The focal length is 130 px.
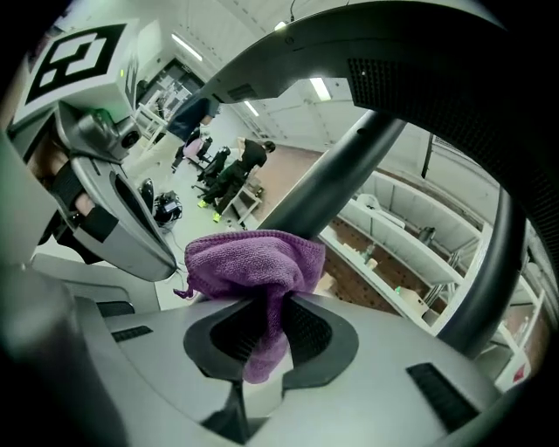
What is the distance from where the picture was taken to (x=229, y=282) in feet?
0.29

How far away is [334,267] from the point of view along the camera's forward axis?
1.57m

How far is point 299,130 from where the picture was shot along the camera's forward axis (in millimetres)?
2942

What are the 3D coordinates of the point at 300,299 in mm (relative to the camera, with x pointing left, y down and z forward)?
(-16, 51, 84)

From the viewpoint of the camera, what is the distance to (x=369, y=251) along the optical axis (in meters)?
1.20

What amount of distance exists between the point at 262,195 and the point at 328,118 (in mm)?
2117

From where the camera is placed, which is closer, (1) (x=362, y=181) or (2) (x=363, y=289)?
(1) (x=362, y=181)

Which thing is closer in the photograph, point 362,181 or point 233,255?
point 233,255

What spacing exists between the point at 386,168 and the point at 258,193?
248.6cm

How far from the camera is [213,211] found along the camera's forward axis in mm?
2409

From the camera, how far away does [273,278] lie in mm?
87

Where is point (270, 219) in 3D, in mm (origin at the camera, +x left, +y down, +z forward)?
(6, -5, 135)

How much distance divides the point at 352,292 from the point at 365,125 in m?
1.71

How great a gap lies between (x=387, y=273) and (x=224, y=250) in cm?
176.9

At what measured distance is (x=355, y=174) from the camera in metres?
0.11

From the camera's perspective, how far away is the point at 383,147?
0.342ft

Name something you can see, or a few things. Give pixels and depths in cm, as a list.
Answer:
- purple cloth (253, 262): 9.1 cm

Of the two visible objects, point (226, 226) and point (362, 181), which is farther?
point (226, 226)
